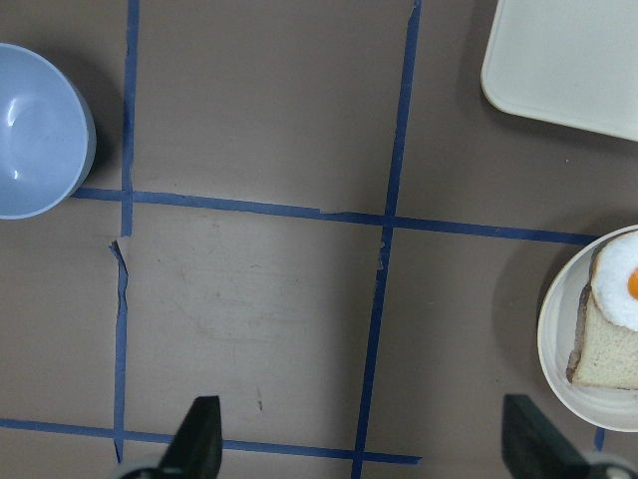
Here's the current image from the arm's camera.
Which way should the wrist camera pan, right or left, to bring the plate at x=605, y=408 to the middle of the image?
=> Right
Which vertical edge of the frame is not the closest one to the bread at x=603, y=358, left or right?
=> Left
